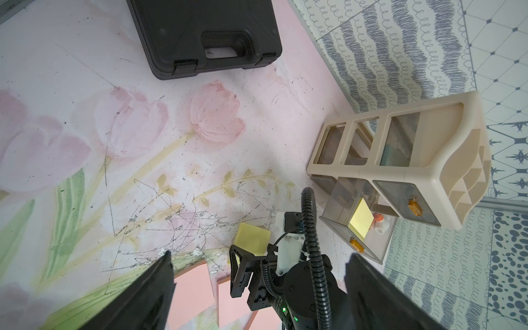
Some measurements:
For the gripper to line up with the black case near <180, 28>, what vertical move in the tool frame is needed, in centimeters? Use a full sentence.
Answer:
The vertical component of the black case's offset from the gripper axis, in the wrist image, is 12.5 cm up.
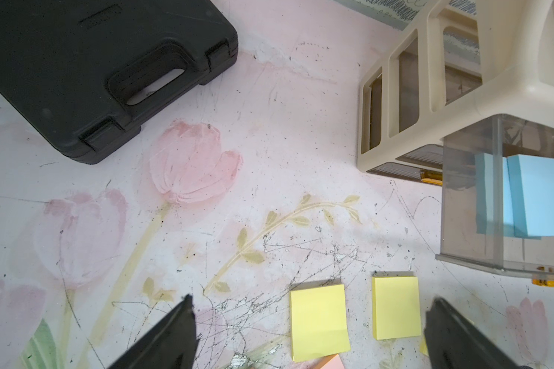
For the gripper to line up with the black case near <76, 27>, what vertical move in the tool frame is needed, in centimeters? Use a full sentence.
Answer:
The vertical component of the black case near <76, 27>'s offset from the gripper axis, in the wrist image, is 9.6 cm up.
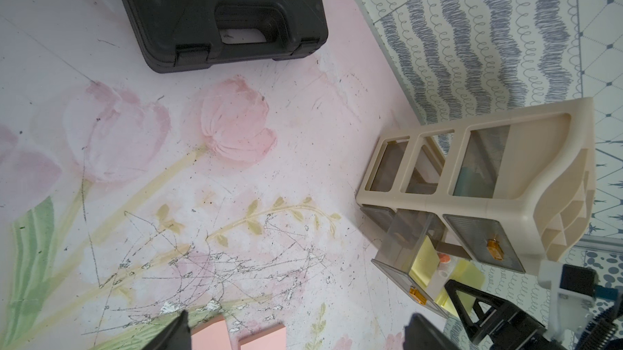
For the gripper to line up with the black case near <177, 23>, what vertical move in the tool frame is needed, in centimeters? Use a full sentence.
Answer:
The vertical component of the black case near <177, 23>'s offset from the gripper axis, in the wrist image, is 12.6 cm up.
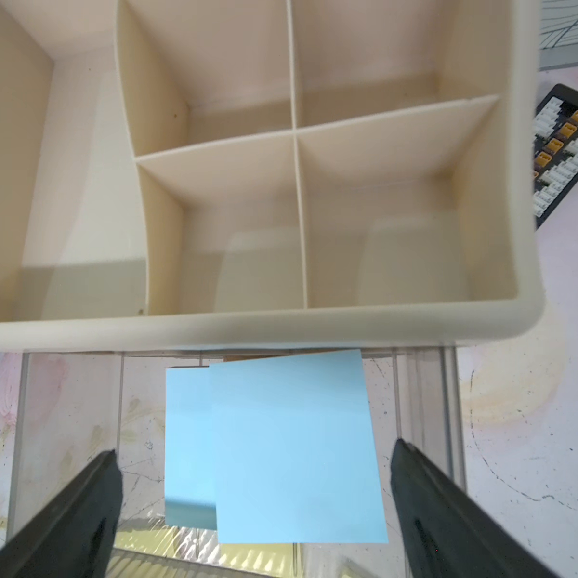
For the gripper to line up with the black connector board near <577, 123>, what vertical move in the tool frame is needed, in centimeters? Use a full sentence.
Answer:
The vertical component of the black connector board near <577, 123>'s offset from the gripper axis, in the wrist image, is 7.8 cm up.
